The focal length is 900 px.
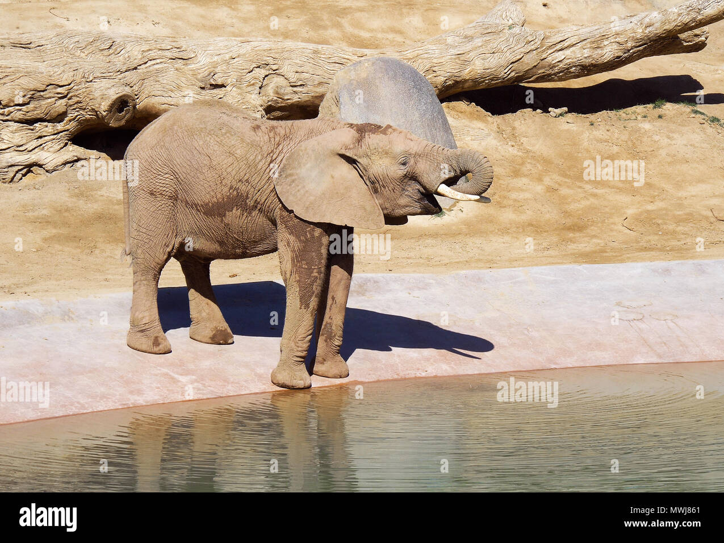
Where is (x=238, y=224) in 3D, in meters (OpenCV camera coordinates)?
(-1.31, -0.50, 9.58)

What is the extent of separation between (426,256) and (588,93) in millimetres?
9770

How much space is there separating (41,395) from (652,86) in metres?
20.7

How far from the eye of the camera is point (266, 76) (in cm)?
1992

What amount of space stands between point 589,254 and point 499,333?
6756 mm

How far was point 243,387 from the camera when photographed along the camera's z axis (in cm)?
961

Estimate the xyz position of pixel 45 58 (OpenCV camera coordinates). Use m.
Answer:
(-6.54, -4.41, 18.64)

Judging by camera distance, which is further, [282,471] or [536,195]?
[536,195]

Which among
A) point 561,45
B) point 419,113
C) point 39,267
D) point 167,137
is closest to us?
point 167,137

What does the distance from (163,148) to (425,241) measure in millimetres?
9175

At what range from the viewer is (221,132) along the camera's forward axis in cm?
957

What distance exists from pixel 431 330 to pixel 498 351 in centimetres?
93

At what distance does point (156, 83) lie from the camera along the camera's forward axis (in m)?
19.1

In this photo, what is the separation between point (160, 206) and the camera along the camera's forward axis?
387 inches

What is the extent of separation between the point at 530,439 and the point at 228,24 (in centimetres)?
2118

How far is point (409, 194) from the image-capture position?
9009 millimetres

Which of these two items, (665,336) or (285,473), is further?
(665,336)

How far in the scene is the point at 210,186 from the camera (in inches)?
376

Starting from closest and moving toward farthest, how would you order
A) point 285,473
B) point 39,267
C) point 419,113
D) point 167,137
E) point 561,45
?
point 285,473, point 167,137, point 39,267, point 419,113, point 561,45

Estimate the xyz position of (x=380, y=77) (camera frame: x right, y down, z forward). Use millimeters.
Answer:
(364, -3884, 18063)

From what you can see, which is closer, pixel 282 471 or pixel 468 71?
pixel 282 471

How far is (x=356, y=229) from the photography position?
1853cm

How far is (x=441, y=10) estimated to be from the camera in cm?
2915
